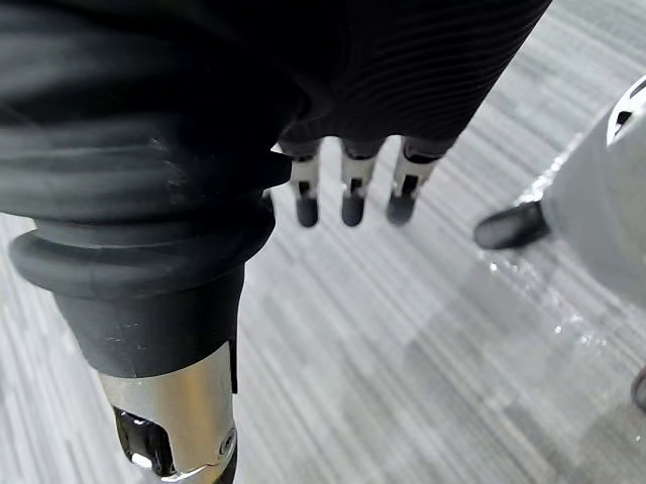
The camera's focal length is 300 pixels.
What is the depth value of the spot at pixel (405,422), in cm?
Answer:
56.1 cm
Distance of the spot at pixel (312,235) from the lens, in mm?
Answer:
685 mm
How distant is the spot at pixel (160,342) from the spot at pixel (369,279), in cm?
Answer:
57.6 cm
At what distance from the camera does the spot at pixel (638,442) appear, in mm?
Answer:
426 mm
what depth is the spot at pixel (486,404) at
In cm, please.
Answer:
51.1 cm
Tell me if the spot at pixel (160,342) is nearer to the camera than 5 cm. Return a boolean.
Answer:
false
